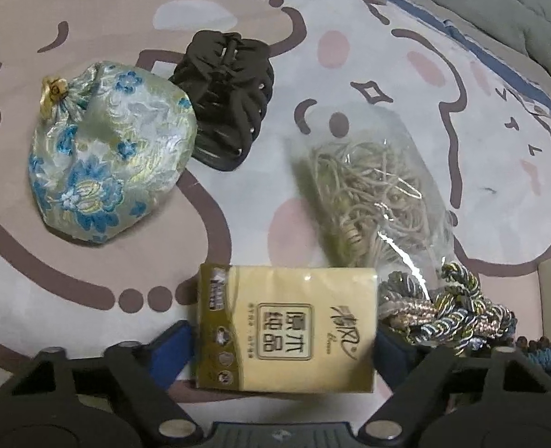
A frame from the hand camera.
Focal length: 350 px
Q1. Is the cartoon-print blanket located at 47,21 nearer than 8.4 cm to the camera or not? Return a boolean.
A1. False

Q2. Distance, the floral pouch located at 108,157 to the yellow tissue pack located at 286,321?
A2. Somewhere around 10.5 cm.

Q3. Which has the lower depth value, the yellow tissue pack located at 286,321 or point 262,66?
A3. Going with the yellow tissue pack located at 286,321.

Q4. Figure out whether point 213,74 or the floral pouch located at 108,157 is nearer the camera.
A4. the floral pouch located at 108,157

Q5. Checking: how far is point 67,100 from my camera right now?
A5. Somewhere near 15.4 cm.

